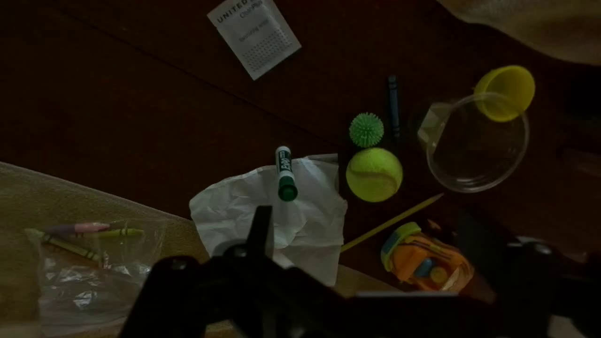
1. I'm trying to figure out if the small yellow cup located at (509, 89) or the green marker located at (284, 171) is closer to the camera. Which? Answer in a sentence.
Checking the small yellow cup located at (509, 89) against the green marker located at (284, 171), the one with less depth is the green marker.
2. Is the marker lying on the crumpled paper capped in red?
No, its cap is green.
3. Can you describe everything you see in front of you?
I'm looking at a dimly lit, dark brown surface with assorted small items on it, including a tennis ball, a spiky green ball, a dark crayon, a yellow pencil-like stick, and a clear round container beside a yellow cup. A marker rests on a wrinkled white sheet, with an orange toy nearby and a white printed packet toward the top. On the left, a clear plastic bag and some crayon-like sticks lie on a tan area, and my dark gripper shows along the bottom.
4. Is the smaller spiky green ball located at (366, 129) less than 8 in away from where the picture was taken? True or false?
False.
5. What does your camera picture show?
It shows a dim view of balls, drawing supplies, a toy, cups and other small odds and ends scattered over a dark surface.
6. Which is the more faraway one, the pencil located at (392, 221) or the yellow-green tennis ball located at (374, 175)? Answer in a sentence.
Between the yellow-green tennis ball located at (374, 175) and the pencil located at (392, 221), the one that lies farther from the camera is the pencil.
7. What's the as-the-crow-flies distance from the small yellow cup located at (509, 89) to the dark crayon located at (393, 105) (inches)? Answer in a sentence.
The direct distance between the small yellow cup located at (509, 89) and the dark crayon located at (393, 105) works out to 5.2 in.
